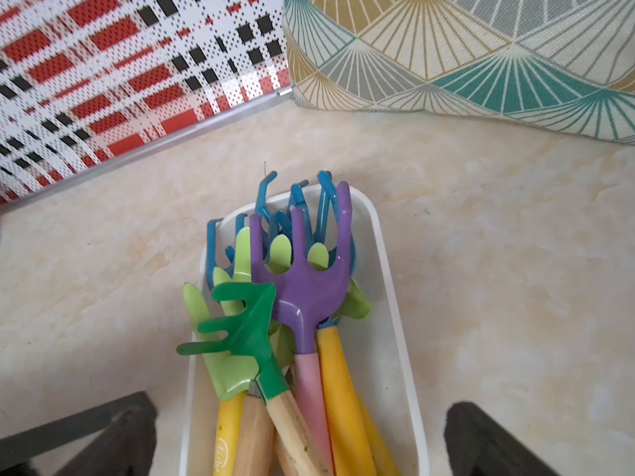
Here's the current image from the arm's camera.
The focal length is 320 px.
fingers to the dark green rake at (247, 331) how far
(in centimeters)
13.1 centimeters
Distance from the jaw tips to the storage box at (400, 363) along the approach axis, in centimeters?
9.0 centimeters
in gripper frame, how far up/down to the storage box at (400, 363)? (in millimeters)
64 millimeters down
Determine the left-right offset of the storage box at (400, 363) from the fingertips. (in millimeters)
66 millimeters to the right
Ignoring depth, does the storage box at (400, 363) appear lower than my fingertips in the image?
no
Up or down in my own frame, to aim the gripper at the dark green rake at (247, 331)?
down
